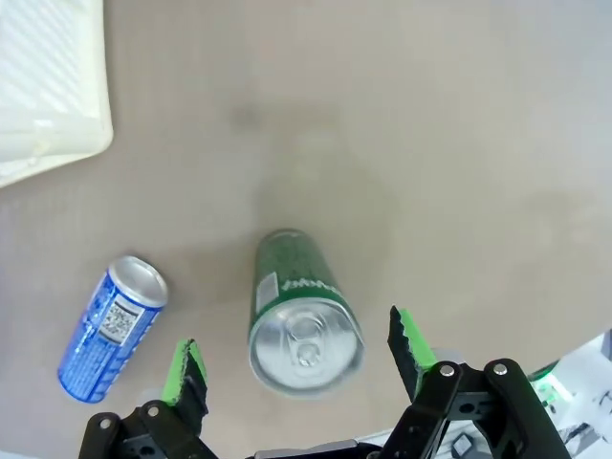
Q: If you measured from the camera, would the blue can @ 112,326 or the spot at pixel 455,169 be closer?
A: I'd say the blue can @ 112,326.
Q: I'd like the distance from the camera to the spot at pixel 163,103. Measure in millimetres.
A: Looks like 231 millimetres.
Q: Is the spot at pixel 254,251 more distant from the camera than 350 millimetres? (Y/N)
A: N
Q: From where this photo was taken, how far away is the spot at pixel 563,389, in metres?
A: It's roughly 0.461 metres from the lens.
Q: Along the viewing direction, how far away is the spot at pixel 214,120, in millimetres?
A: 239 millimetres.
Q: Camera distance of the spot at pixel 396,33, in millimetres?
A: 239 millimetres.
